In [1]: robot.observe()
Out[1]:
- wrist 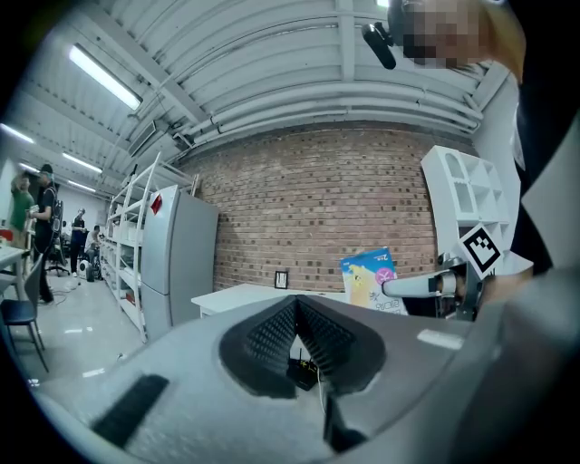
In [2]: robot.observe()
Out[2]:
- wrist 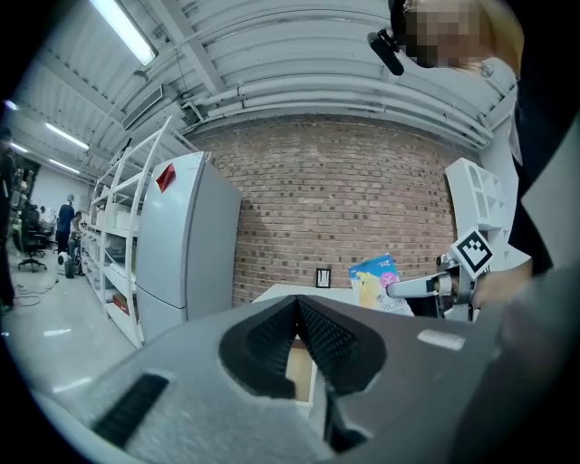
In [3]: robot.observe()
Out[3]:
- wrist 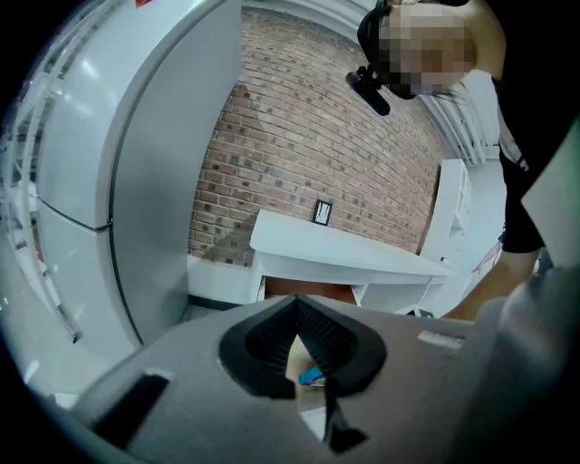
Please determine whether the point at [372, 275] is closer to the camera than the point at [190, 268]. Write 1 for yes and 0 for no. 1
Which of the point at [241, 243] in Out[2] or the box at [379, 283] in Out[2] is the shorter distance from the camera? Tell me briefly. Pretty sure it's the box at [379, 283] in Out[2].
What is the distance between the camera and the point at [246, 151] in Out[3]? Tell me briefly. Its depth is about 0.681 m.
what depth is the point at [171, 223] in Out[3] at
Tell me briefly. Close to 0.456 m.
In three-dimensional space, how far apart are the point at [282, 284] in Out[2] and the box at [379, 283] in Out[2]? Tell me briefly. 0.942 m or so.
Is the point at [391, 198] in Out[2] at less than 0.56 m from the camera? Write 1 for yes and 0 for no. 0
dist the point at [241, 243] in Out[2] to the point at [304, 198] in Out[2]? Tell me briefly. About 0.680 m.
